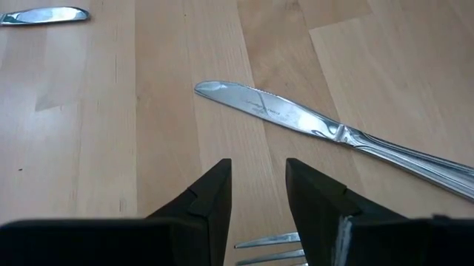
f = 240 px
Query: Moving a pointer leftward across the image, is the handle at <443, 172> reached after the fork at <290, 237>?
Result: no
Query: If the arm was aimed at the handle at <443, 172> but stopped at the fork at <290, 237>, on which side of its target did it miss, right or left?
Result: left
